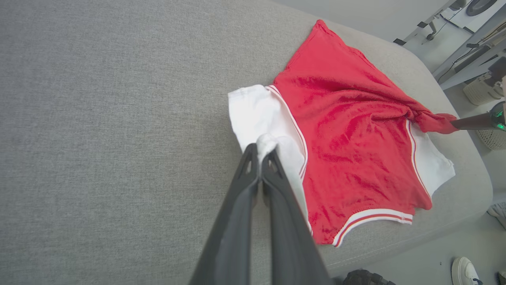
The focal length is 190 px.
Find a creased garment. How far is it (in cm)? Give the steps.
Position in the image: (348, 131)
Edge pixels: (289, 62), (414, 214)
Apparent span = sqrt((414 - 289)^2 + (214 - 62)^2) = 197 px
Actual span: about 30.2 cm
Distance = focal length * actual span / apparent span = 190 * 30.2 / 197 = 29.1 cm
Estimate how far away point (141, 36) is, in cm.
23.5
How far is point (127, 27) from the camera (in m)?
0.23
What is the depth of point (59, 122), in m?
0.17
